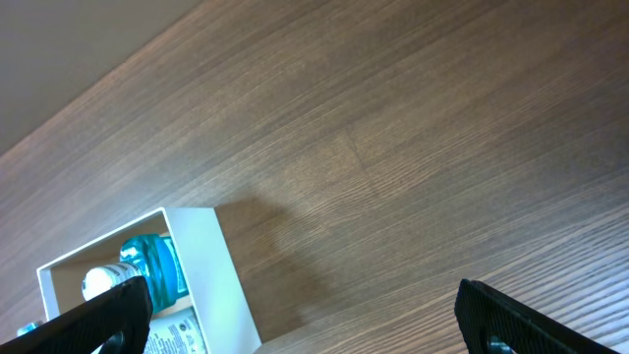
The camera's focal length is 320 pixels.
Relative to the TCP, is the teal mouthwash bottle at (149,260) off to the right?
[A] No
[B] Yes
[A]
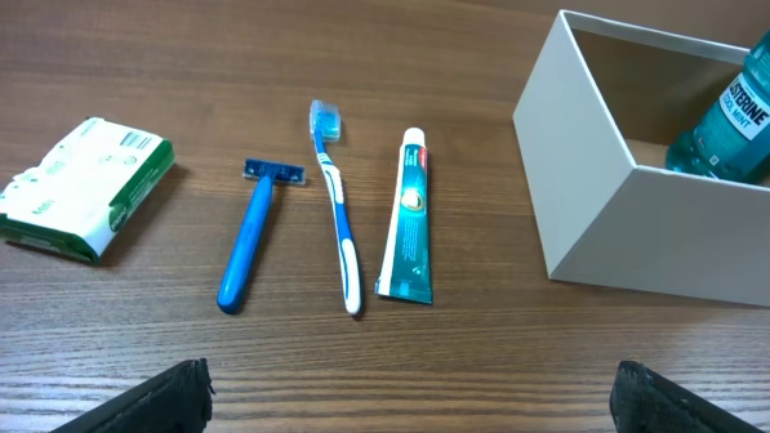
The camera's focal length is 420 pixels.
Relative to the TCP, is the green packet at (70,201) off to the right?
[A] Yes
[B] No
[B]
